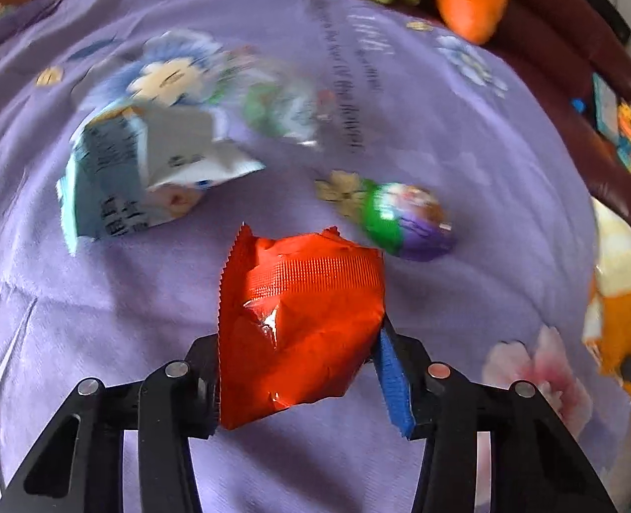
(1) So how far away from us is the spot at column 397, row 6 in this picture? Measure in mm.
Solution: It's roughly 506 mm from the lens.
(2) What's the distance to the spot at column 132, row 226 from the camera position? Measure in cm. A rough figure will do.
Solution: Maybe 14 cm.
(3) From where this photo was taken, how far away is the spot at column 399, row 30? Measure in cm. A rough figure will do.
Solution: Approximately 31 cm.
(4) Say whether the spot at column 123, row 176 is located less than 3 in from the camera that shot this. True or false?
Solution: false
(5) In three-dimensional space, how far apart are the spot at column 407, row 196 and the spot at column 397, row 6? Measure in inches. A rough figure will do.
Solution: ~25 in
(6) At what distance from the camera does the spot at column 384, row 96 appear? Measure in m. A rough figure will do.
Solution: Maybe 0.24 m.
